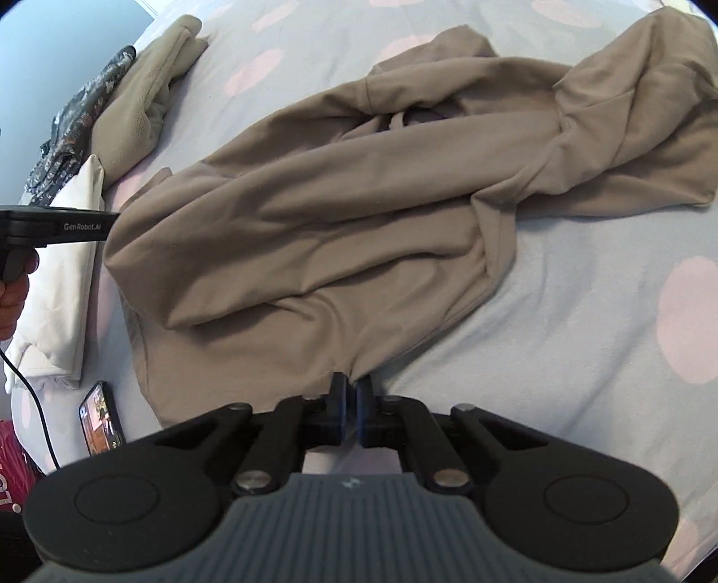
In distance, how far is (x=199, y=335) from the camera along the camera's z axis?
0.174 meters

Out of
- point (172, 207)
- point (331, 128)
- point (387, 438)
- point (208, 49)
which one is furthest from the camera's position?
point (208, 49)

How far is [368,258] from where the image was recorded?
0.497ft

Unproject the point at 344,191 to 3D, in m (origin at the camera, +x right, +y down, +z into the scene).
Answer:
(-0.004, -0.050, 0.149)

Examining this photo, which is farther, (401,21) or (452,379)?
(401,21)

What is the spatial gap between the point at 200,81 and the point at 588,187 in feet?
1.441

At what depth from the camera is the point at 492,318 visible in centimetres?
15.3

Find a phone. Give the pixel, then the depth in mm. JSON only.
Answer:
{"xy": [101, 417], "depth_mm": 238}

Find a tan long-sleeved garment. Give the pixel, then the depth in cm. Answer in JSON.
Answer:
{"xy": [314, 224], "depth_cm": 15.8}

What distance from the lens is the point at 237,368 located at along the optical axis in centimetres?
16.6

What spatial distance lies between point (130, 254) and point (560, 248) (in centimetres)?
21.5

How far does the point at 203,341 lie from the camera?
0.173 metres

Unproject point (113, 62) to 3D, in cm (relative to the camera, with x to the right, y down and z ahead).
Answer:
(-39.7, -39.6, 34.0)

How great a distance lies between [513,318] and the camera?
15.0cm

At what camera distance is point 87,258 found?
0.282 metres

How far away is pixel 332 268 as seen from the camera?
0.156m

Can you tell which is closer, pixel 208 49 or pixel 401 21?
pixel 401 21

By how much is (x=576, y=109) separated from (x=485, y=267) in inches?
4.41

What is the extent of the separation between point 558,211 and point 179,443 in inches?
7.54
